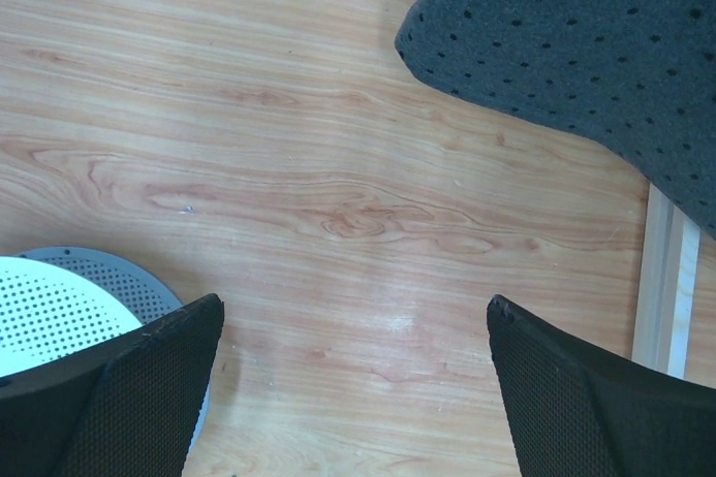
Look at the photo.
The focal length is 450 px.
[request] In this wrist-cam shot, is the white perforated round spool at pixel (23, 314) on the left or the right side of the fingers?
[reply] left
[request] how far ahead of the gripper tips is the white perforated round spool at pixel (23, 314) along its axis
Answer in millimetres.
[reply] 51
